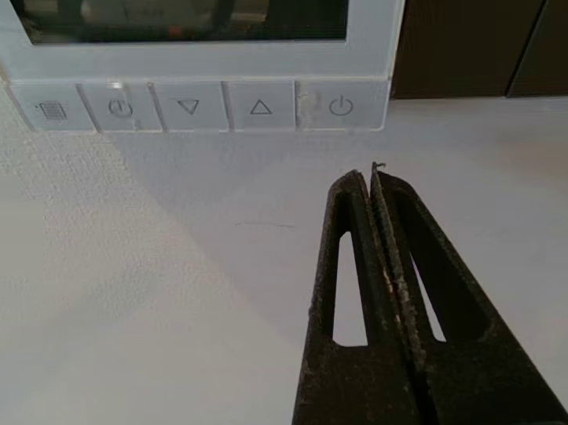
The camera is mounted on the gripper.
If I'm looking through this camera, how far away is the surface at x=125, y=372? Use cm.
31.0 cm or so.
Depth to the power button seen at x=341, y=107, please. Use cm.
11.5 cm.
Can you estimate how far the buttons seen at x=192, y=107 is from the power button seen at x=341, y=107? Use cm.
About 3.4 cm, straight-line.
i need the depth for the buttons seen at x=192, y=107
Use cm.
Approximately 11.7 cm.
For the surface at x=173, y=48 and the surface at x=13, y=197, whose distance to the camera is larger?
The surface at x=13, y=197.
